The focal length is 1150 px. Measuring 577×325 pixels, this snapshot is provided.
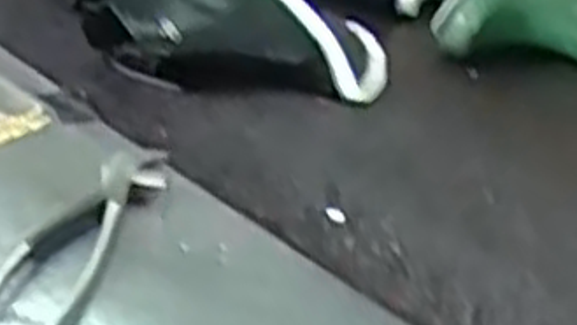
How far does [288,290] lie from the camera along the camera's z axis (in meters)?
0.649

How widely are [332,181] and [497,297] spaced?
0.494 feet

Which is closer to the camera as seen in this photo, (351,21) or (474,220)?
(474,220)

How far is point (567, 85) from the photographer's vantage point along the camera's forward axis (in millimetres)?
1053

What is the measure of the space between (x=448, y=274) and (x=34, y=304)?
0.927ft

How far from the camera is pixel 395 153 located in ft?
2.903

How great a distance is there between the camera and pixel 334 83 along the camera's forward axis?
3.078 ft

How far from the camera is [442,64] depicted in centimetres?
103.0

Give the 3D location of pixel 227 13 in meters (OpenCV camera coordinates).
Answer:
(-0.051, -0.124, 0.955)

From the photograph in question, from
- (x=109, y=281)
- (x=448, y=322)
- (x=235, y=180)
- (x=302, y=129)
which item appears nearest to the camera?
(x=109, y=281)

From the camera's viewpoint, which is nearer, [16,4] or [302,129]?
[302,129]

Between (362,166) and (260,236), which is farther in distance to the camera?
(362,166)

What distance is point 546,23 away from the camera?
105.3 cm

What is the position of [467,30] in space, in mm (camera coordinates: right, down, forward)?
(157, -116, 1023)

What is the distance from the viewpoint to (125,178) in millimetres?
706

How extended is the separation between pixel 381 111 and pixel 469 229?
6.75 inches

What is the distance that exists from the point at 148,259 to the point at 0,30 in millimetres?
416

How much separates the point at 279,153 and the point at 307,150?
1.00 inches

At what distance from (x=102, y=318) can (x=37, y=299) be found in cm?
3.8

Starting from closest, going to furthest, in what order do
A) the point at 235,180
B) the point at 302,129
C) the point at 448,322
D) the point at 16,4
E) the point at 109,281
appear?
the point at 109,281
the point at 448,322
the point at 235,180
the point at 302,129
the point at 16,4

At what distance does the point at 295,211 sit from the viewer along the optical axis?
79.5 cm

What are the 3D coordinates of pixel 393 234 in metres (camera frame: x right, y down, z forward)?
(0.071, 0.049, 0.791)

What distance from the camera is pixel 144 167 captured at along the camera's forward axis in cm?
72.3
